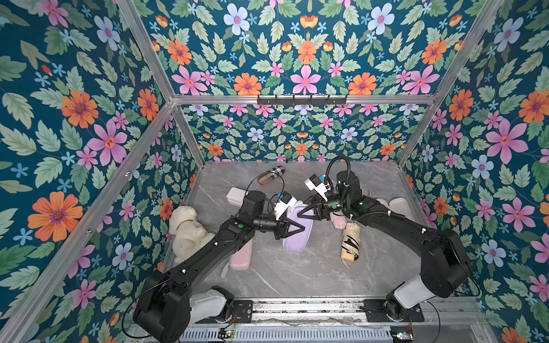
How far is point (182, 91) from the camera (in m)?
0.936
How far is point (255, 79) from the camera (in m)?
0.892
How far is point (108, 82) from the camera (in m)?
0.651
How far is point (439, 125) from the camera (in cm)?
96.2
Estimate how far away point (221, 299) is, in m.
0.623
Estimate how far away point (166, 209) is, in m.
0.954
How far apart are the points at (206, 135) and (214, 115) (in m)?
0.140
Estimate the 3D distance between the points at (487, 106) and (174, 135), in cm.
127.9
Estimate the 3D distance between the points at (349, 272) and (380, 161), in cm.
71.7
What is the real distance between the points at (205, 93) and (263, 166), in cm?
47.3
